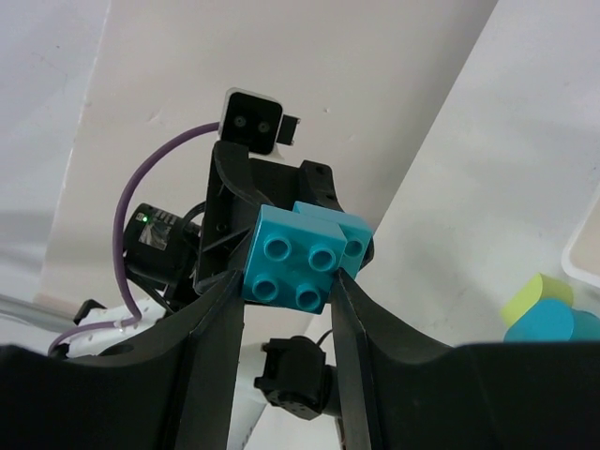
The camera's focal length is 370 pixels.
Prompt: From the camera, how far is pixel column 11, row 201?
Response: 696 mm

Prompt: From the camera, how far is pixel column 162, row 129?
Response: 638 mm

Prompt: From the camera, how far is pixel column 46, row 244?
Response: 727 mm

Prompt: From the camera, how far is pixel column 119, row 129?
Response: 630 mm

